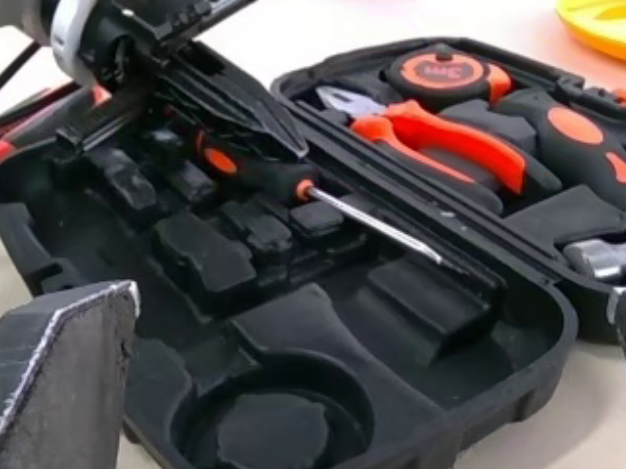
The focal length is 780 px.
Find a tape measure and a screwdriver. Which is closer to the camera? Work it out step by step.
Tape measure: at (437, 75), depth ≈ 42.8 cm
Screwdriver: at (288, 182), depth ≈ 33.7 cm
Compare the depths: 33.7 < 42.8
Closer to the camera: screwdriver
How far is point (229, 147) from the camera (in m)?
0.350
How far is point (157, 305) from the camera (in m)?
0.290
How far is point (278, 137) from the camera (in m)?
0.333
